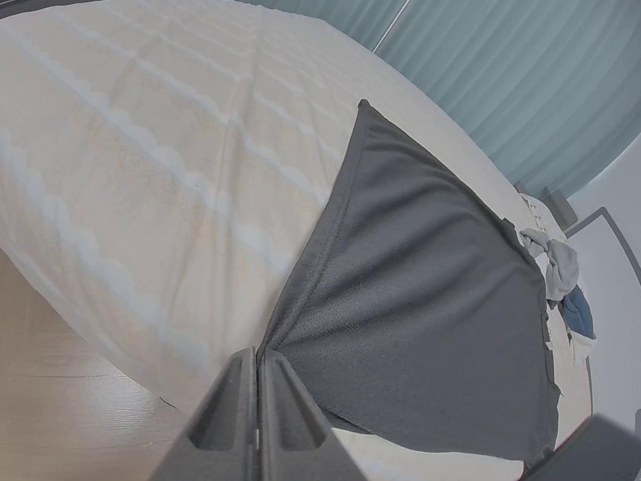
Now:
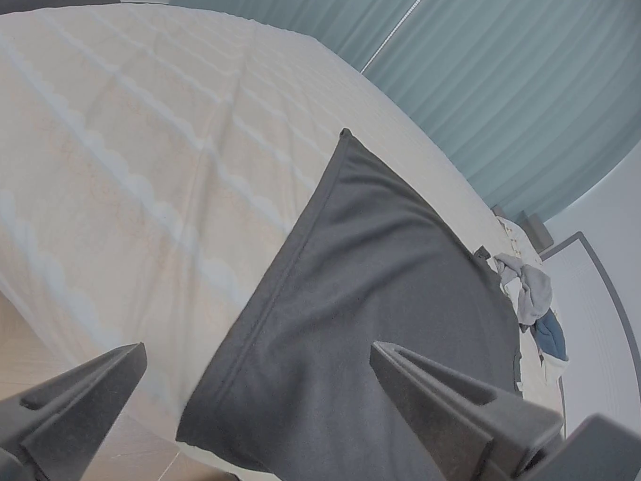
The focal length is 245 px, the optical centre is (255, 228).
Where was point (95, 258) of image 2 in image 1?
[129, 226]
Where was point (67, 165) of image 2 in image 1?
[95, 141]
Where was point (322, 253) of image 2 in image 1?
[355, 219]
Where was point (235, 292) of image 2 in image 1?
[272, 256]
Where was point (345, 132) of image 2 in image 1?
[363, 102]
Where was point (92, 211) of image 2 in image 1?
[124, 182]
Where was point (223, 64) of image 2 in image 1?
[238, 46]
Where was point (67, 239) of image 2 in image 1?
[99, 210]
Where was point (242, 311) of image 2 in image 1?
[281, 275]
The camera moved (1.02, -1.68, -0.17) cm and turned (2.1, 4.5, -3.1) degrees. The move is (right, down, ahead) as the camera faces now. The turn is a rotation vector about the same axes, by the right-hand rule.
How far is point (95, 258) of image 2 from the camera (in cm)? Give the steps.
In image 1: (129, 226)
Lens distortion: too large to triangulate
Estimated depth ≈ 11.9 cm
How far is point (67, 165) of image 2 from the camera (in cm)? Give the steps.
In image 1: (95, 141)
Lens distortion: too large to triangulate
Estimated depth ≈ 13.4 cm
